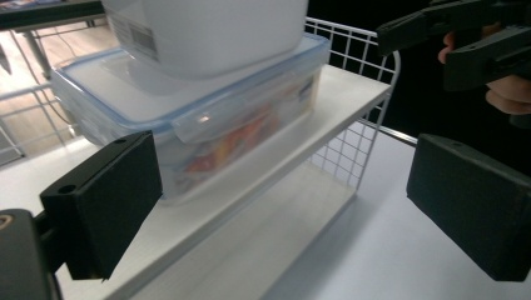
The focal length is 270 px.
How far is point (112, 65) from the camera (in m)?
0.192
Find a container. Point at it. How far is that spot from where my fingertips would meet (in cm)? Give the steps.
Where the fingertips would meet: at (289, 154), depth ≈ 11.2 cm
Container: at (199, 38), depth ≈ 14.4 cm
Forward = object depth - fingertip depth = 14.4 - 11.2 = 3.2 cm
Right of the fingertips ≈ -4.5 cm
Down from the fingertips ≈ -6.1 cm
Straight-line distance = √(forward² + right² + down²) = √(3.2² + (-4.5)² + (-6.1)²) = 8.2 cm
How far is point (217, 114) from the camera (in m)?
0.163
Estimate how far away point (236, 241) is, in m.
0.366
